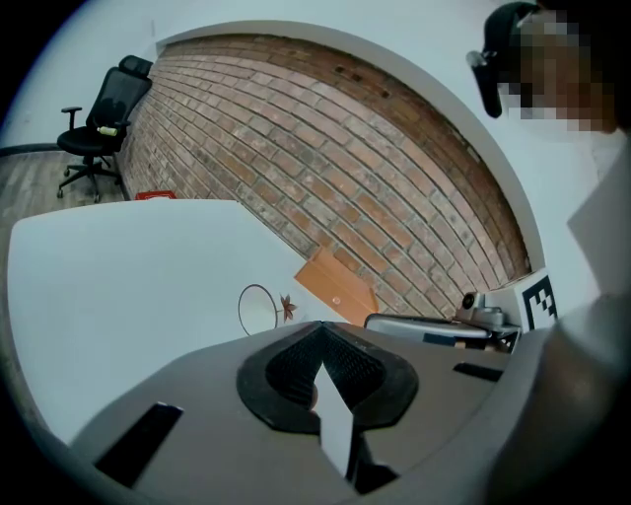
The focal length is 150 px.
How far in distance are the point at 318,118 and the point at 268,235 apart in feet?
1.360

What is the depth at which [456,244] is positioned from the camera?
403mm

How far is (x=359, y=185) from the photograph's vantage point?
0.421m

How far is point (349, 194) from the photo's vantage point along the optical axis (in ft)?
1.418

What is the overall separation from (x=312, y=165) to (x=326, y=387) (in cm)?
54.2

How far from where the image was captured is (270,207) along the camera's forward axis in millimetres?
482

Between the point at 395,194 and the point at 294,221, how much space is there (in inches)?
13.03

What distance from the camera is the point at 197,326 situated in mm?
143

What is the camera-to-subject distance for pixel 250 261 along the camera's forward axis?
0.312 m

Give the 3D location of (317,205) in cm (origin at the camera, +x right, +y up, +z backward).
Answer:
(-0.1, 14.4, -45.6)

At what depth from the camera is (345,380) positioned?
3.02 inches

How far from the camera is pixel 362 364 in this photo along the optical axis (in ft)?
0.209

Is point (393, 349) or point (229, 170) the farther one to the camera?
point (229, 170)

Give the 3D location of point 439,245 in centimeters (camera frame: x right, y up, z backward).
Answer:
(40.3, 2.1, -41.7)

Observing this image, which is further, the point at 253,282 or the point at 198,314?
the point at 253,282

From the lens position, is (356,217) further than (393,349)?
Yes

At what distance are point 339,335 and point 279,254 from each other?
353 mm
